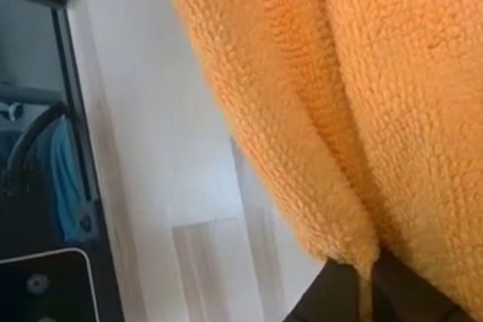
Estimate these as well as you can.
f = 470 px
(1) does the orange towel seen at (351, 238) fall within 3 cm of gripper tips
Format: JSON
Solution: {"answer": true}
